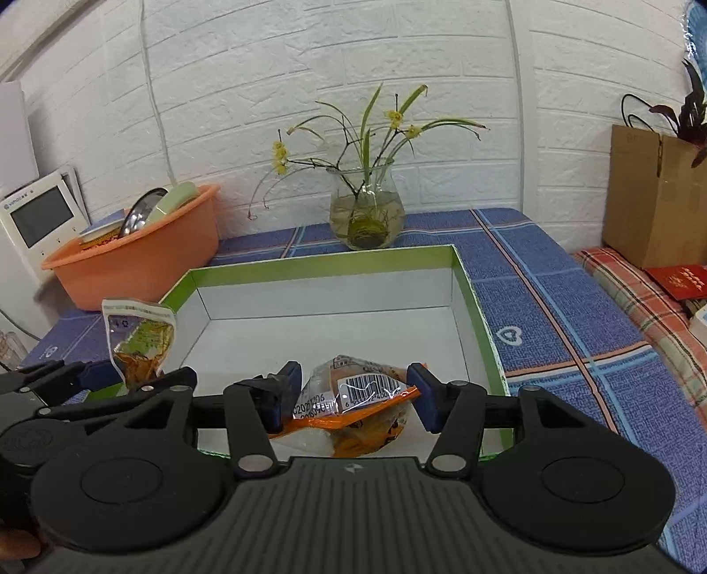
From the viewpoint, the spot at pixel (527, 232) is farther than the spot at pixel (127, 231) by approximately 8.7 centimetres.
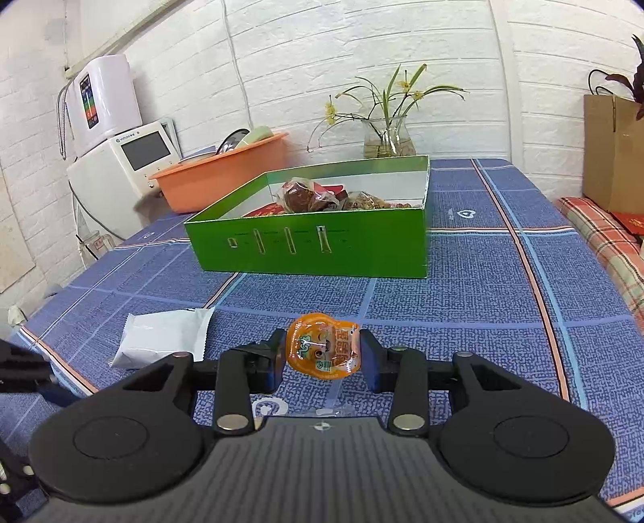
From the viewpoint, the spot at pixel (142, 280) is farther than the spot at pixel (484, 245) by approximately 10.1 centimetres.
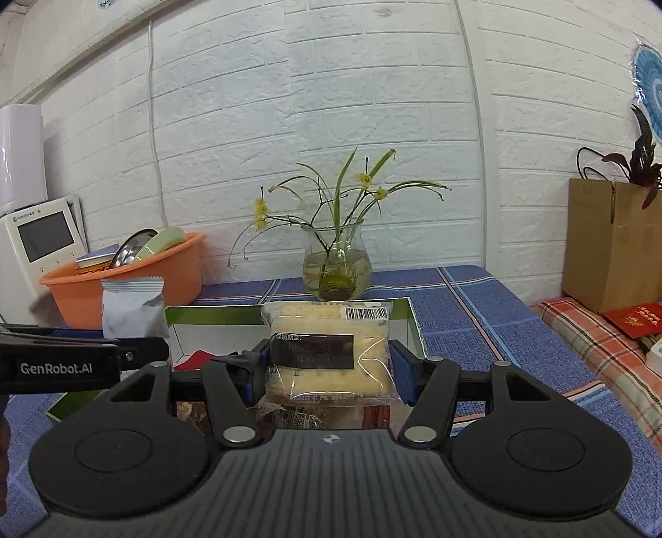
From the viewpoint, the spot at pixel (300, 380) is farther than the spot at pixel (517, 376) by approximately 4.9 centimetres.
